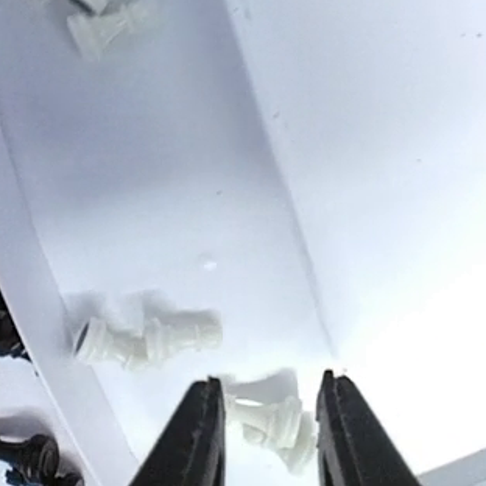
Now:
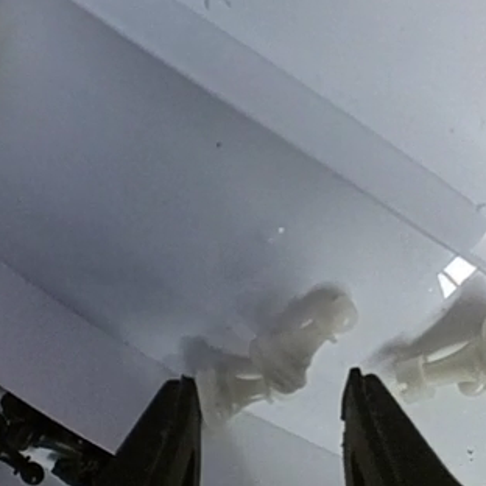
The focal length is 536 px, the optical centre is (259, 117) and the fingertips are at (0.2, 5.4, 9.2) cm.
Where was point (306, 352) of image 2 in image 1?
[177, 348]
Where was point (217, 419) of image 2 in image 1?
[77, 356]
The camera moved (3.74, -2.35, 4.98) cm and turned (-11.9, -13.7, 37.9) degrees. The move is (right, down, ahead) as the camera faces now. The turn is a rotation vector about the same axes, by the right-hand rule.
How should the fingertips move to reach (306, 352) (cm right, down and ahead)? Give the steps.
Match in image 1: (177, 348)
Lens distortion: large, but it has little effect on this depth
Without the rotation = (177, 348) rotated by (11.9, 13.7, -37.9) degrees = (416, 197)
Parallax in y = 197 - 352 = -155 px
Pixels from centre = 197 - 117 = 80 px
Depth = (focal length * move down - pixels from centre * move ahead) / parallax = (536 * (-2.35) - 80 * 4.98) / (-155) = (-1259.6 - 398.4) / (-155) = -1658 / (-155) = 10.7 cm
Right of the camera ~ 1.0 cm
Down from the camera ~ 5.0 cm
Offset = (right, down, depth) - fingertips = (1.0, 5.0, 10.7) - (0.2, 5.4, 9.2) = (0.8, -0.4, 1.5) cm
Between the fingers? maybe
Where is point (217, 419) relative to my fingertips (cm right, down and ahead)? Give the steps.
Match in image 1: (77, 356)
Lens distortion: large, but it has little effect on this depth
Without the rotation = (77, 356) rotated by (11.9, 13.7, -37.9) degrees = (343, 251)
Parallax in y = 251 - 419 = -168 px
Pixels from centre = 251 - 117 = 134 px
Depth = (focal length * move down - pixels from centre * move ahead) / parallax = (536 * (-2.35) - 134 * 4.98) / (-168) = (-1259.6 - 667.32) / (-168) = -1926.92 / (-168) = 11.5 cm
Right of the camera ~ -1.0 cm
Down from the camera ~ 7.3 cm
Offset = (right, down, depth) - fingertips = (-1.0, 7.3, 11.5) - (0.2, 5.4, 9.2) = (-1.2, 1.9, 2.3) cm
Between the fingers? no
